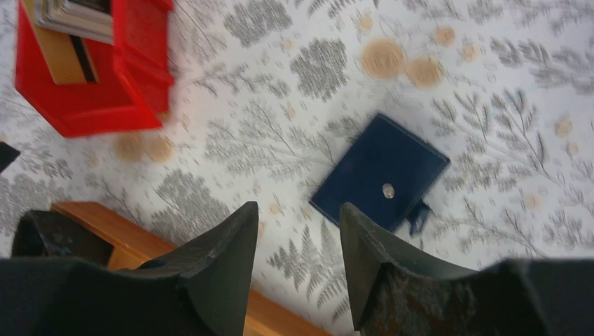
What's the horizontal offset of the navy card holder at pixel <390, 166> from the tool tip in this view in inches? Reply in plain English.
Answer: The off-center distance of the navy card holder at pixel <390, 166> from the gripper centerline is 3.1 inches to the right.
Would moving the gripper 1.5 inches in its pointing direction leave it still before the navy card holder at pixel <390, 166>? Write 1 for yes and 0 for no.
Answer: 1
